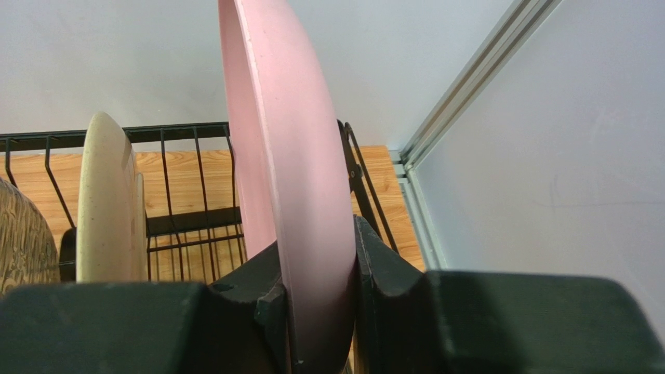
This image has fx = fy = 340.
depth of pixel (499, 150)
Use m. 0.454 m
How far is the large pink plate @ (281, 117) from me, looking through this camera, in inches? 3.2 in
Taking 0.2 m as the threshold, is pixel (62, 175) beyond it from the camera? yes
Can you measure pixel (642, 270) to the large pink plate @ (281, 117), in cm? 38.9 cm
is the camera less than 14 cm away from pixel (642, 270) no
